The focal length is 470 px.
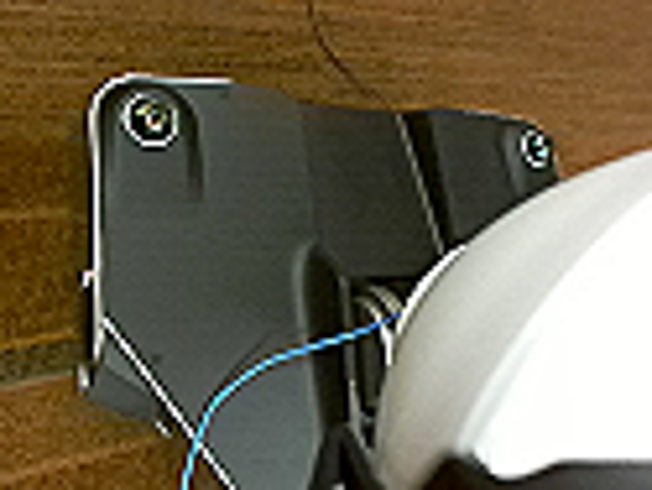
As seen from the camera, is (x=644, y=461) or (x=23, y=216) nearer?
(x=644, y=461)

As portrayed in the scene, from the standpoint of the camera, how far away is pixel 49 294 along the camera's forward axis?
25.99 inches

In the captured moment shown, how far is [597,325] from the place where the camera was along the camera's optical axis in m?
0.112

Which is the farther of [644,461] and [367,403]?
[367,403]

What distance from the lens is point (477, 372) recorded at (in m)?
0.120

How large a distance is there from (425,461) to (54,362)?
65.2 cm

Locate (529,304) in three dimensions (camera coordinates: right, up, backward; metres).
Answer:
(0.049, -0.015, -0.118)

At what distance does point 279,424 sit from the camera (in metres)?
0.440

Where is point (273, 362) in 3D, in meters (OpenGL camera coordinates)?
(-0.050, -0.112, -0.448)

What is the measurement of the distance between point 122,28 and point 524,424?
80.0 centimetres

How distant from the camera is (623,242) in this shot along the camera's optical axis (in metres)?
0.114

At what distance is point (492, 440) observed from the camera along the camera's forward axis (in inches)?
4.38

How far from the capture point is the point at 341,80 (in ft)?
2.648

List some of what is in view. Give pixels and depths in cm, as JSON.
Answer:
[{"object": "white bowl", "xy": [597, 315], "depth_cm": 11.2}]

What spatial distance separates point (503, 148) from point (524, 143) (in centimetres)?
3.5

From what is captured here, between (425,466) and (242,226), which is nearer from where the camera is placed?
(425,466)

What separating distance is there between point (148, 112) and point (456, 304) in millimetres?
408

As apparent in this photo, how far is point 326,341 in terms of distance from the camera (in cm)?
45.1
